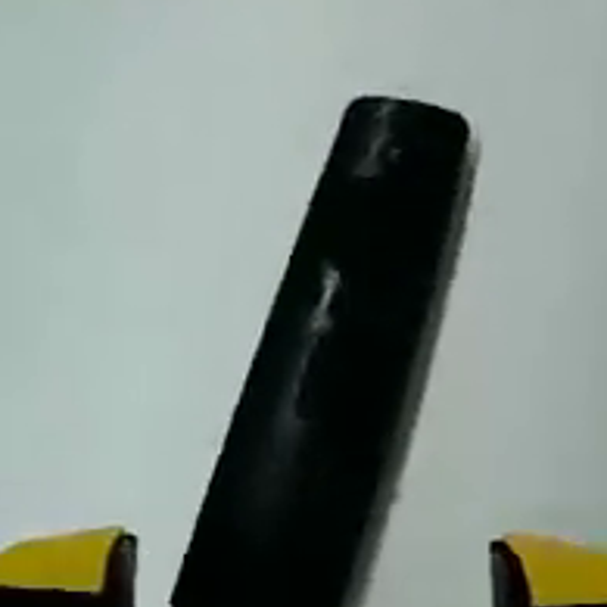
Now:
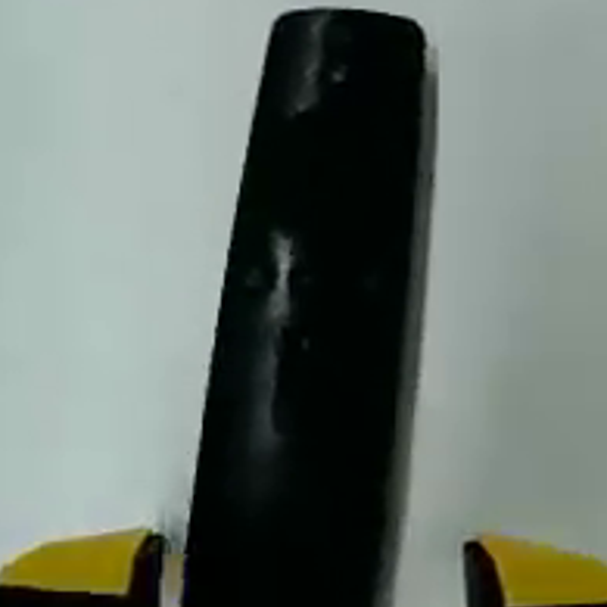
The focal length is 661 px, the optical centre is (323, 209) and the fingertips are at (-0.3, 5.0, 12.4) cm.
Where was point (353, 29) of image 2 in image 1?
[413, 116]
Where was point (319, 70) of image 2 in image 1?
[382, 145]
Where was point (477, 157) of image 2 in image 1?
[503, 228]
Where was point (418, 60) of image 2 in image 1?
[461, 149]
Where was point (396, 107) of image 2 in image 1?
[437, 185]
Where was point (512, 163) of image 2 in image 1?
[532, 236]
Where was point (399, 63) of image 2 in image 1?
[445, 150]
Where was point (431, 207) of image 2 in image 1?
[458, 263]
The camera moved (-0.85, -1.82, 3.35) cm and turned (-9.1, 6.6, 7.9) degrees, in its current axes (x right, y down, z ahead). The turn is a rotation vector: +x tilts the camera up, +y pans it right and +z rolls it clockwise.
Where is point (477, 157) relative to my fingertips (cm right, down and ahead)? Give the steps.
Match in image 1: (503, 228)
Lens distortion: small
Without the rotation = (503, 228) rotated by (9.1, -6.6, -7.9) degrees = (419, 104)
Disparity in x = 419 − 477 = -58 px
Pixels from centre = 419 − 323 = 96 px
Depth = (focal length × move right − pixels from centre × move ahead) / disparity = (661 × (-0.85) − 96 × 3.35) / (-58) = (-561.85 − 321.6) / (-58) = -883.45 / (-58) = 15.2 cm
Right of the camera = (x − centre x) × depth / focal length = (477 − 323) × 15.2 / 661 = 3.5 cm
Down from the camera = (y − centre y) × depth / focal length = (157 − 209) × 15.2 / 661 = -1.2 cm
From the fingertips = (right, down, depth) − fingertips = (3.5, -1.2, 15.2) − (-0.3, 5.0, 12.4) = (3.8, -6.2, 2.8) cm
Between the fingers? no
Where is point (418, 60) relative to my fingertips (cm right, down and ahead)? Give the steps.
Match in image 1: (461, 149)
Lens distortion: small
Without the rotation = (461, 149) rotated by (9.1, -6.6, -7.9) degrees = (369, 29)
Disparity in x = 369 − 418 = -49 px
Pixels from centre = 369 − 323 = 46 px
Depth = (focal length × move right − pixels from centre × move ahead) / disparity = (661 × (-0.85) − 46 × 3.35) / (-49) = (-561.85 − 154.1) / (-49) = -715.95 / (-49) = 14.6 cm
Right of the camera = (x − centre x) × depth / focal length = (418 − 323) × 14.6 / 661 = 2.1 cm
Down from the camera = (y − centre y) × depth / focal length = (60 − 209) × 14.6 / 661 = -3.3 cm
From the fingertips = (right, down, depth) − fingertips = (2.1, -3.3, 14.6) − (-0.3, 5.0, 12.4) = (2.4, -8.3, 2.2) cm
Between the fingers? no
